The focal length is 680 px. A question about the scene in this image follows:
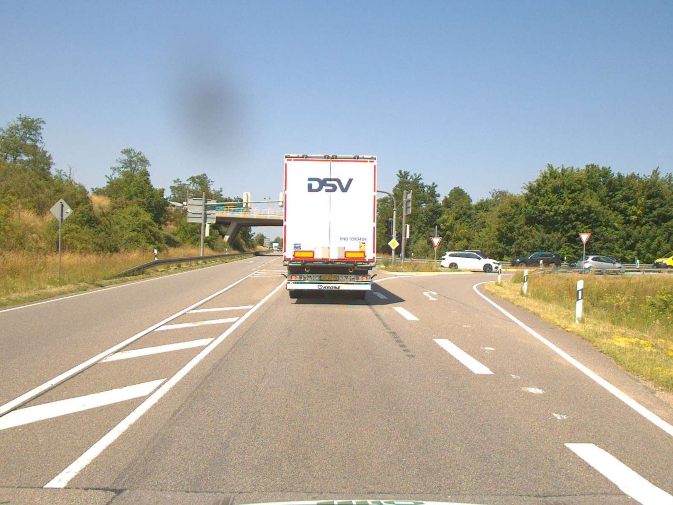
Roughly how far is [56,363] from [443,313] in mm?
10140

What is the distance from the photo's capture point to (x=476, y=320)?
49.4 feet

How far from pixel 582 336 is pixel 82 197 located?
4683 cm

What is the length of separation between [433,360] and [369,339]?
219cm

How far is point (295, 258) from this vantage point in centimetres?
1846

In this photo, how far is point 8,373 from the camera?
823cm

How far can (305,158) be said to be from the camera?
1844 centimetres

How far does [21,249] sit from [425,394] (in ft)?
101

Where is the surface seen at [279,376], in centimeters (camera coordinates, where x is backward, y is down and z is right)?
(-827, 144, -70)

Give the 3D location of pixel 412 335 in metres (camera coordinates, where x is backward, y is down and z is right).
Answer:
(-12.35, 1.43, 1.38)

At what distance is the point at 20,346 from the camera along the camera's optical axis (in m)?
10.3

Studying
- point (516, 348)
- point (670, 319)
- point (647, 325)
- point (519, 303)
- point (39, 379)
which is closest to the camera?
point (39, 379)

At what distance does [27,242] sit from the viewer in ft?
109

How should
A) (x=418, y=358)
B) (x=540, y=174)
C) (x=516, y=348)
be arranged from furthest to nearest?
(x=540, y=174), (x=516, y=348), (x=418, y=358)

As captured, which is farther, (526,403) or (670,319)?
(670,319)

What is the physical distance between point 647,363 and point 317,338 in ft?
16.8

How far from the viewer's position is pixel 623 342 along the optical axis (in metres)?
11.5

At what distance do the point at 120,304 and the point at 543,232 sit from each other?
58498mm

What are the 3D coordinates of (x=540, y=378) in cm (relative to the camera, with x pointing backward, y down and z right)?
(-830, 147, 248)

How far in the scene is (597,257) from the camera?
55.7 m

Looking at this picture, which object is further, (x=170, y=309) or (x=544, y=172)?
(x=544, y=172)

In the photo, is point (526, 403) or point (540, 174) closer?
point (526, 403)

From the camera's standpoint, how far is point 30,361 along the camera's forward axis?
358 inches
